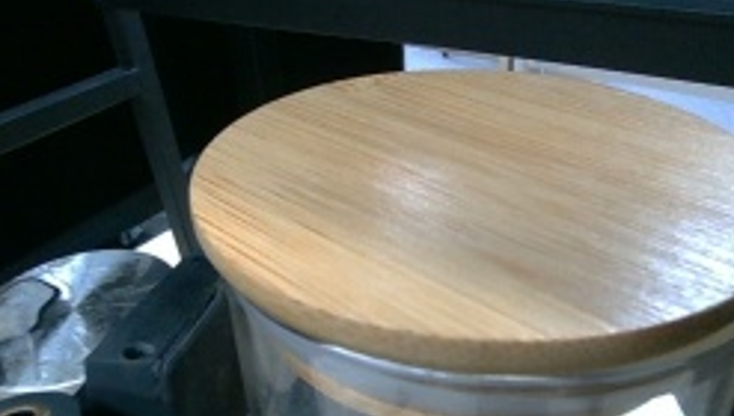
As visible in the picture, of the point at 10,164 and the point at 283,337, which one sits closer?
the point at 283,337

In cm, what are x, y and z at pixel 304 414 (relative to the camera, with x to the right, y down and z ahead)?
(-0.6, 2.0, 6.4)

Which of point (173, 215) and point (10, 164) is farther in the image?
point (10, 164)

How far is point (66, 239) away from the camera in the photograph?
4.507 feet

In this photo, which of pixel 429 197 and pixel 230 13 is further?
pixel 230 13

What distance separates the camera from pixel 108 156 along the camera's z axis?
1.408 m

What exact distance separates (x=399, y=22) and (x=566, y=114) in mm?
107

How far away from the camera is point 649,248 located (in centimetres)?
6.2

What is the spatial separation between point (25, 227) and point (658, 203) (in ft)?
4.601

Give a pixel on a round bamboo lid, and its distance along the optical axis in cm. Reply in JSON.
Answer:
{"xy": [491, 206], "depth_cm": 6.9}

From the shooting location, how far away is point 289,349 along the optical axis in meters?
0.061

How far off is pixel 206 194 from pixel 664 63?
0.410ft

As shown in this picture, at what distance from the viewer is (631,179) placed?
73 mm

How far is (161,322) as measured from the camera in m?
0.076

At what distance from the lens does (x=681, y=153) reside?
3.08 inches

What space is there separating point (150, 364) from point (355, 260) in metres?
0.025

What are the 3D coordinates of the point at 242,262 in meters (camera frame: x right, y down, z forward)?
(-0.012, 0.005, 0.063)

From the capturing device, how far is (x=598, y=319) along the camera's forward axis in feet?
0.175
